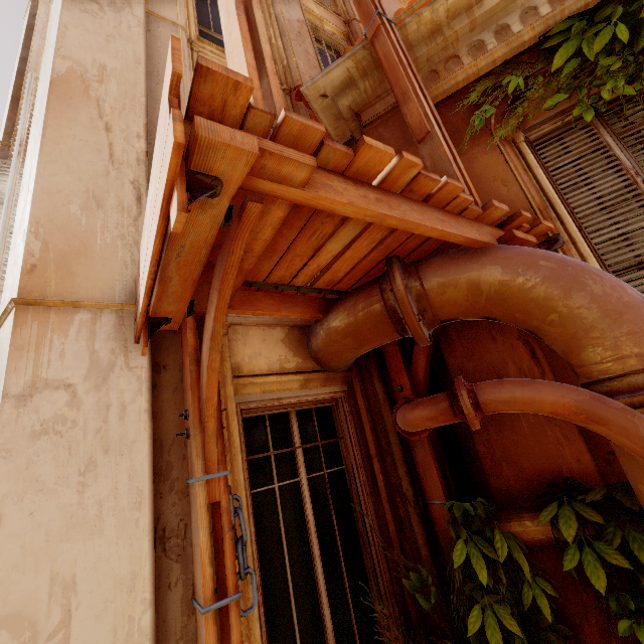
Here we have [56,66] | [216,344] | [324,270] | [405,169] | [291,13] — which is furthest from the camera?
[291,13]

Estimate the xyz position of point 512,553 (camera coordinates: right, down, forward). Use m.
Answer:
(1.25, 1.52, 2.12)

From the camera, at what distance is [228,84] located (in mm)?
1093

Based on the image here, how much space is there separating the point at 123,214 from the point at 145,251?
116 centimetres

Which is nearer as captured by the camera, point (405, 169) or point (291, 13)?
point (405, 169)

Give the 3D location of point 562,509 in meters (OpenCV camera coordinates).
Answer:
(1.42, 1.11, 1.90)

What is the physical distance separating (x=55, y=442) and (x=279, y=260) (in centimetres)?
159

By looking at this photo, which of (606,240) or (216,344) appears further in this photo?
(606,240)

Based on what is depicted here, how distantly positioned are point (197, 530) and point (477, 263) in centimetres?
225

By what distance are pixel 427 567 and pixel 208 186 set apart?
10.4 feet

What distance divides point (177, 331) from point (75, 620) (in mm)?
1573

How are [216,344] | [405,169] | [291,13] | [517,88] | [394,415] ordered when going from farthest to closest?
[291,13], [517,88], [394,415], [216,344], [405,169]

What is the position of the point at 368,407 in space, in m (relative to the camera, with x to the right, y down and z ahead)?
(0.46, 0.84, 3.19)

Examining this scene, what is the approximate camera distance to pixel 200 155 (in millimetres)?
1020

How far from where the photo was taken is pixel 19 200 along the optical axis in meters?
2.46

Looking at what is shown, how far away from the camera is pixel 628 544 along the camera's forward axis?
5.72ft

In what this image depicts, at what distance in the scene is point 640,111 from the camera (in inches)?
114

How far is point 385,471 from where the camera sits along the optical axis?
9.75 feet

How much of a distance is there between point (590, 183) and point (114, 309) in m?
4.24

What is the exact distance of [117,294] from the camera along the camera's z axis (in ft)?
7.04

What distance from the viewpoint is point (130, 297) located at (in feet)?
7.15

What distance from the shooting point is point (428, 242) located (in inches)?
90.7

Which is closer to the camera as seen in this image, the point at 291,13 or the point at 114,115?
the point at 114,115
